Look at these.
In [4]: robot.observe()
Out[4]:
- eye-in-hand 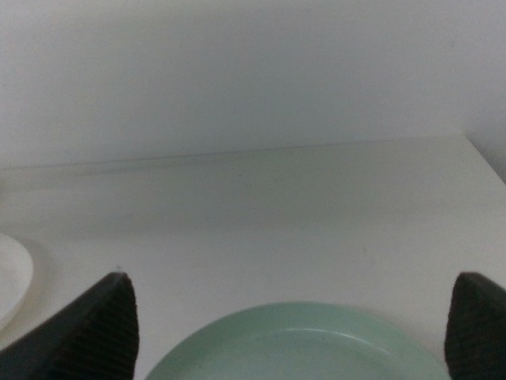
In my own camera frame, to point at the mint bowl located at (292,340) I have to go down.
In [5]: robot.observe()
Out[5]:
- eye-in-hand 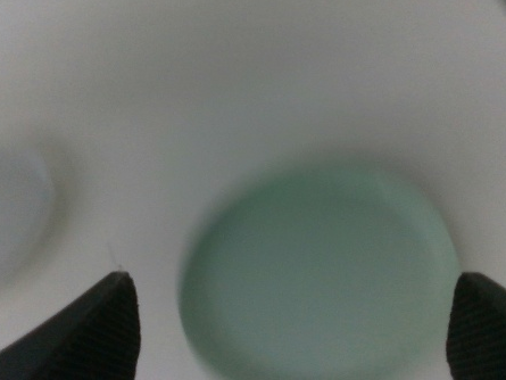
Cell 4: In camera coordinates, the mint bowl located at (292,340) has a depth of 13.8 in.
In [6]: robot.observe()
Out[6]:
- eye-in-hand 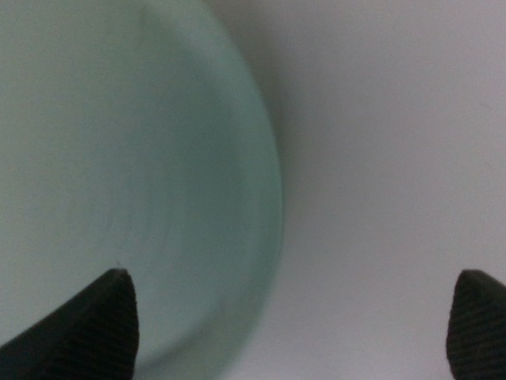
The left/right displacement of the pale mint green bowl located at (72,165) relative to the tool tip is 3.0 in to the left.
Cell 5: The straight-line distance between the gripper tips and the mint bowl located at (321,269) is 9.7 in.
